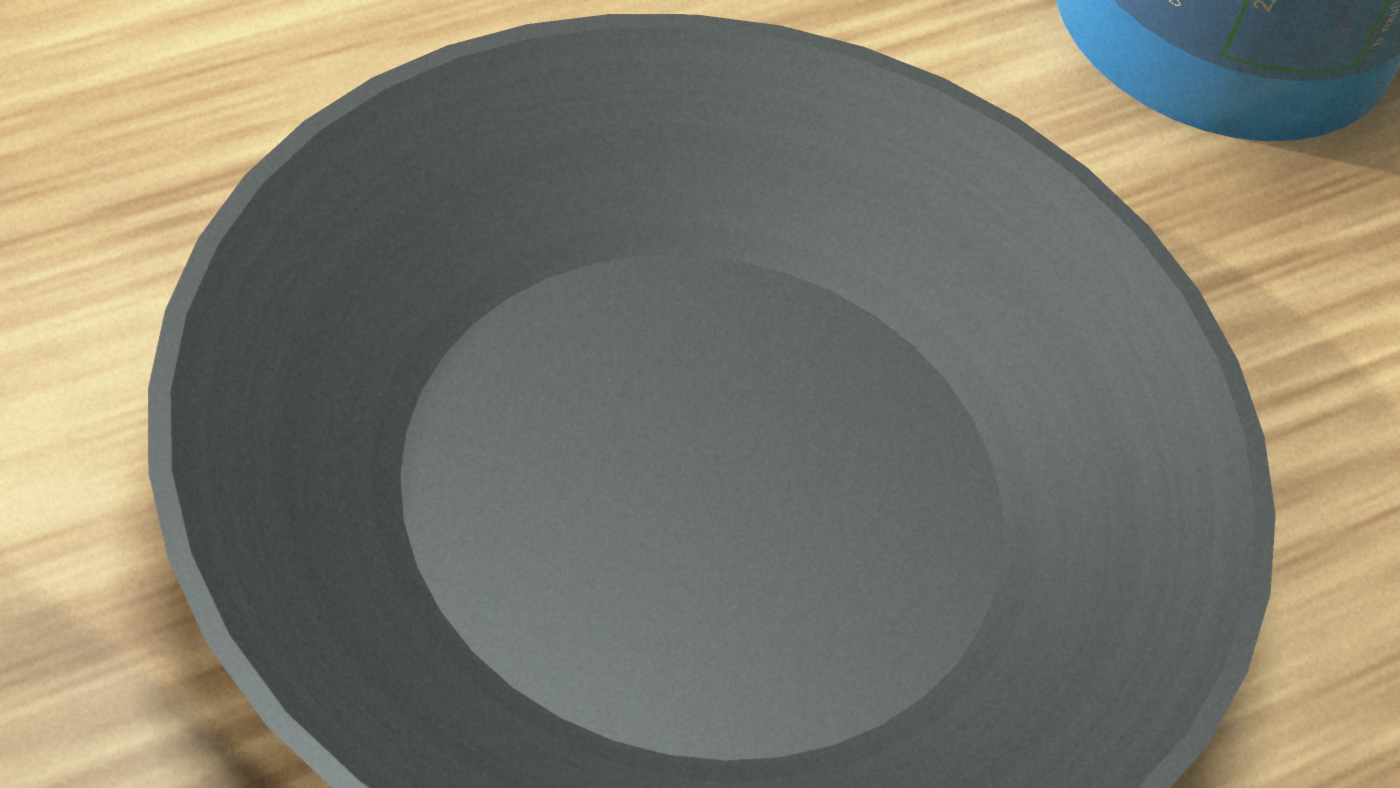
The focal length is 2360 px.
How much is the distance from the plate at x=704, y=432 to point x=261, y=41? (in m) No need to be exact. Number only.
0.10
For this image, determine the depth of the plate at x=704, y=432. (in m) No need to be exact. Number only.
0.35
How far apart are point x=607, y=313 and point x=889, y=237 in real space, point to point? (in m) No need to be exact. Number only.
0.05
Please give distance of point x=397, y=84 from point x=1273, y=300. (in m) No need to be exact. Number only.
0.15
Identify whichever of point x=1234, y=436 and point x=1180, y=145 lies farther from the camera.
point x=1180, y=145
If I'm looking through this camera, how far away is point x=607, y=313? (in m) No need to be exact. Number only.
0.36
